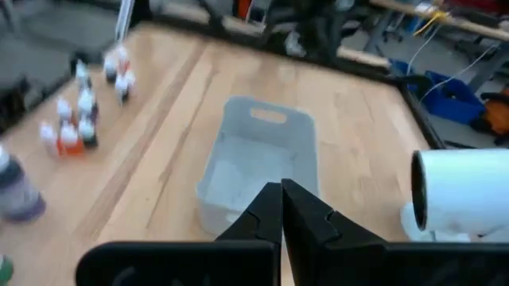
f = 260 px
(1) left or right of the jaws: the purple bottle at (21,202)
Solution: left
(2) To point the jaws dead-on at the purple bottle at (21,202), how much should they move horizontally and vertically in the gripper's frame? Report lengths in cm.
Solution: 25.4 left and 9.4 down
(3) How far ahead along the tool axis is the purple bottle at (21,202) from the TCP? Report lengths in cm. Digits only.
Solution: 13.3
